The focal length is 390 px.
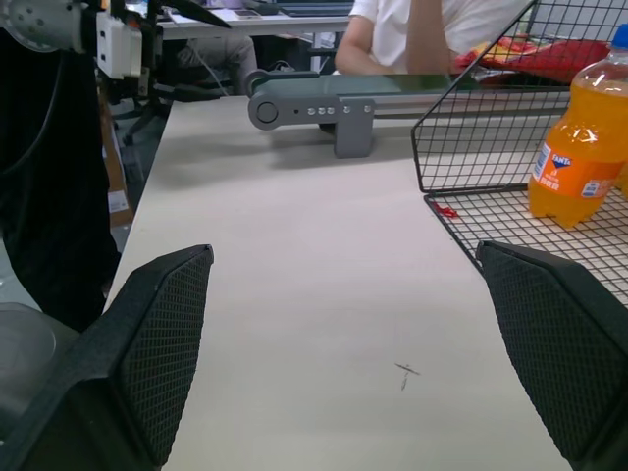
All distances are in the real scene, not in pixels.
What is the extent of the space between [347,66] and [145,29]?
24.71 inches

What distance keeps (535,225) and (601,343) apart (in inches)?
13.80

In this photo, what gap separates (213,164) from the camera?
466 millimetres

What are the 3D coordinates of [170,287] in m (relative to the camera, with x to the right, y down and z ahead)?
(-0.027, 0.010, 0.075)

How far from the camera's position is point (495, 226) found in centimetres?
36.3

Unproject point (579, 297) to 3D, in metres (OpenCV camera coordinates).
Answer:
(0.048, 0.011, 0.068)

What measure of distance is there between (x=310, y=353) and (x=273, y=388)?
0.032 metres

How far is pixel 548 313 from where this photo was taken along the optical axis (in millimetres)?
74

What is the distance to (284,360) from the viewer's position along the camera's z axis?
0.235m

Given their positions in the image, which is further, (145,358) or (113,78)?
(113,78)

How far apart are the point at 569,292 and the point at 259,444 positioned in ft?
0.562

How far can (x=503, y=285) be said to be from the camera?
0.297ft

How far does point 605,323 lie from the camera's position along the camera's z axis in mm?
63

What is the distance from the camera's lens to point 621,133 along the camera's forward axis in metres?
0.318

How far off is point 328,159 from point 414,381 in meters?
0.313

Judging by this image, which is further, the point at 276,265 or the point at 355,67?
the point at 355,67

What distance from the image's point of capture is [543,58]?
51.0 cm

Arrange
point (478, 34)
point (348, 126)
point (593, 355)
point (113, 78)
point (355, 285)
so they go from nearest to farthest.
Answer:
point (593, 355) < point (355, 285) < point (113, 78) < point (348, 126) < point (478, 34)

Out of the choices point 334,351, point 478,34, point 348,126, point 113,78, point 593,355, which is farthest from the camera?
point 478,34

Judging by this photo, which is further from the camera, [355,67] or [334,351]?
[355,67]

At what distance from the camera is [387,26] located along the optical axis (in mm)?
874

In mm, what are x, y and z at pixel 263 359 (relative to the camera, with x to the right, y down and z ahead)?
(-27, 76, 235)

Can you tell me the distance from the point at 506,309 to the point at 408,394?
149 millimetres
